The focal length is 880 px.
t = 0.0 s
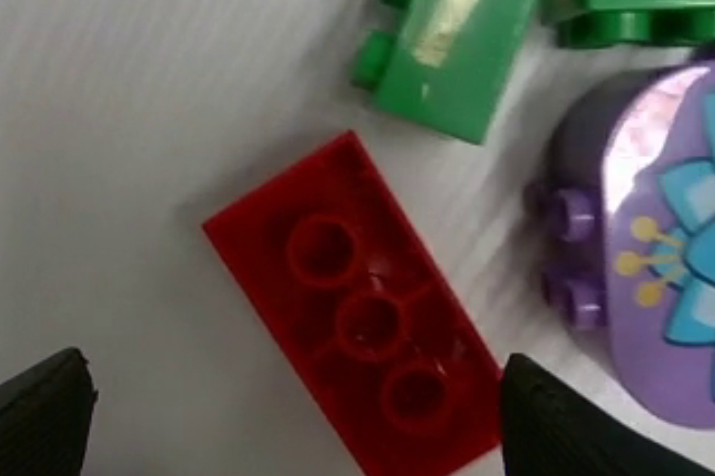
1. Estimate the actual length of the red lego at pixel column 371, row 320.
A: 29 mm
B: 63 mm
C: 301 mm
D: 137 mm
B
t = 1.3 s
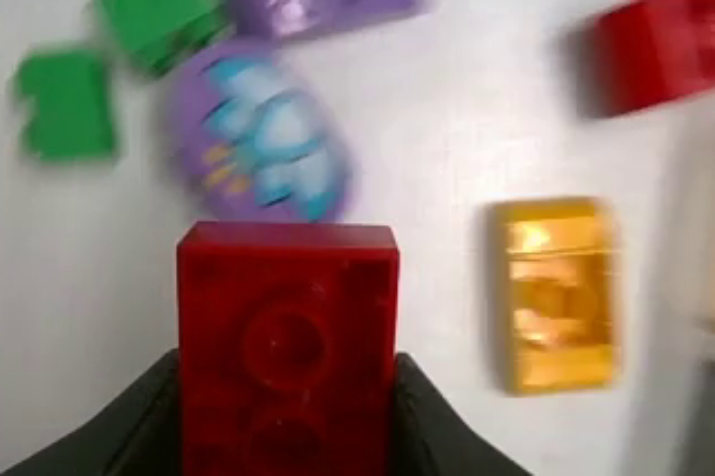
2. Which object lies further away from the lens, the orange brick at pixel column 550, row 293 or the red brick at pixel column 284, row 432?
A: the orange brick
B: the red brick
A
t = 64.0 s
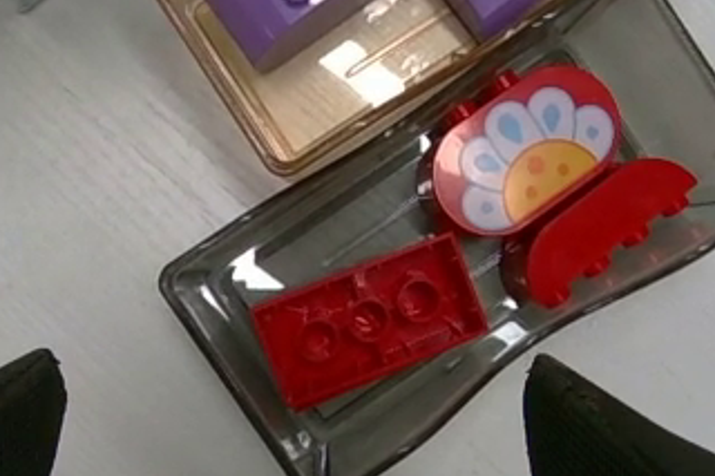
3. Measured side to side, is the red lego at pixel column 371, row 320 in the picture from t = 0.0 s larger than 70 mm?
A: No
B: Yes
A
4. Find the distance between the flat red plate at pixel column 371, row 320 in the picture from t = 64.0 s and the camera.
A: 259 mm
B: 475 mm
A
